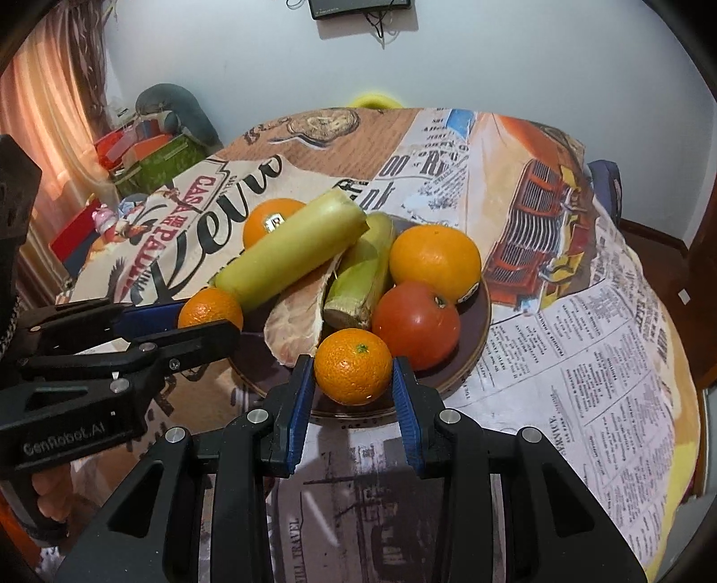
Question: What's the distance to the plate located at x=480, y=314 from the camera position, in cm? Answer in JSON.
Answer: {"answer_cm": 16.8}

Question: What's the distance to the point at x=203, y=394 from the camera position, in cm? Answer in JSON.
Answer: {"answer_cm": 16.8}

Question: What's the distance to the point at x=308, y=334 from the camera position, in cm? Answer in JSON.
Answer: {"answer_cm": 14.4}

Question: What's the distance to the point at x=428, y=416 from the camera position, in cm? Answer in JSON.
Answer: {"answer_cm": 8.1}

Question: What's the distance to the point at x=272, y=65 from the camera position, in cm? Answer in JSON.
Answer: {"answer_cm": 91.0}

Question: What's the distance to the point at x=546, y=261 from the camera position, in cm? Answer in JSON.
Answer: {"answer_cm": 19.9}

